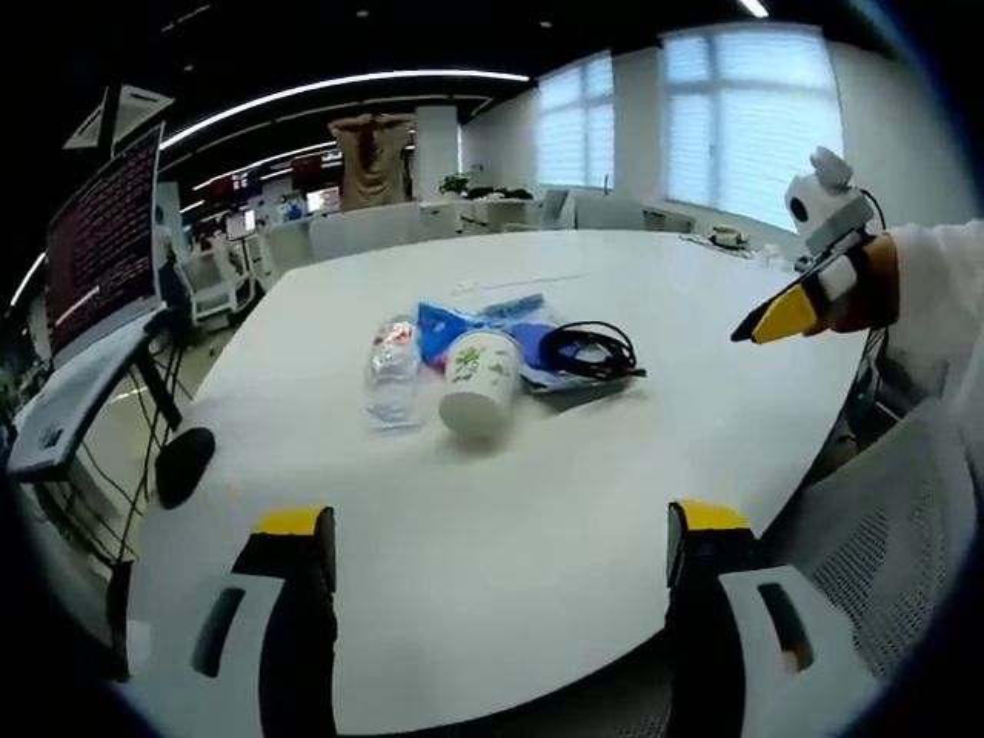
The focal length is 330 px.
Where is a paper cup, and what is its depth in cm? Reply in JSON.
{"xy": [477, 385], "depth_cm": 25.1}
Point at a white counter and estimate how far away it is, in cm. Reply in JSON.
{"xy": [508, 508], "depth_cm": 21.3}
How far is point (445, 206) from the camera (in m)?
3.028
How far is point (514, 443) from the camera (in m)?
0.269
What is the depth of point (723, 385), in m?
0.327
